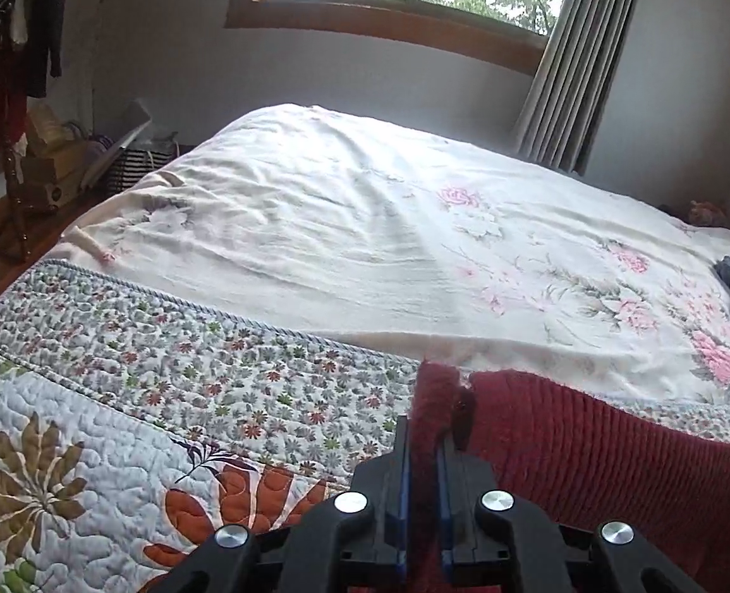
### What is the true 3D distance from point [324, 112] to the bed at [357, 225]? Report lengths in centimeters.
60.9

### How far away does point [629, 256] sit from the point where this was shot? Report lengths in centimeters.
71.7

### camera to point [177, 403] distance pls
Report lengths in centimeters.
30.7

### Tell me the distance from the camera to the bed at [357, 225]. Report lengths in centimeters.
63.6

